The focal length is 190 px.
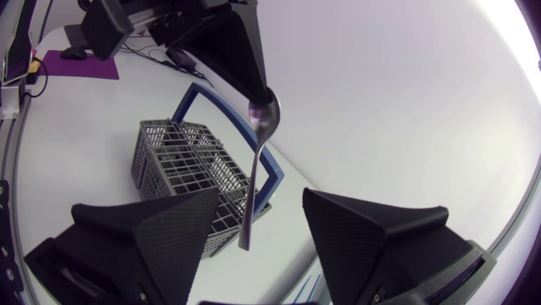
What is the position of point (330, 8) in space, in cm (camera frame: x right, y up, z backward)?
(30.2, 60.4, -67.0)

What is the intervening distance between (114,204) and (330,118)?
733 mm

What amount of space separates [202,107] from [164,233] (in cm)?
73.8

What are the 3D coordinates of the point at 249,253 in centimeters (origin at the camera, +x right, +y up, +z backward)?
(-2.6, -21.8, -33.3)

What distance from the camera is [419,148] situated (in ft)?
1.771

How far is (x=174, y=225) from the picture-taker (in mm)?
65

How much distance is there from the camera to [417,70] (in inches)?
20.34

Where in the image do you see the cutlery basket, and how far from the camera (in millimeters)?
[177, 165], 261 millimeters

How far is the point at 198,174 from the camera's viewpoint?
26.5cm

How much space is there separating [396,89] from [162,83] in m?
0.932

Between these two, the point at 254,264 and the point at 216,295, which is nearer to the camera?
the point at 216,295

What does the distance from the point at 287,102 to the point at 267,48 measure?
29.5 centimetres

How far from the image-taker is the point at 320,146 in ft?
2.461

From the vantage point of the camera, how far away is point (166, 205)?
65 mm

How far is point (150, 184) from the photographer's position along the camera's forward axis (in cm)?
25.4

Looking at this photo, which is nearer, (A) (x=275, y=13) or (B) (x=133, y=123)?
(B) (x=133, y=123)

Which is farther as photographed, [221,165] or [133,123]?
[133,123]

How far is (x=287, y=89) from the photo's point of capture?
809mm
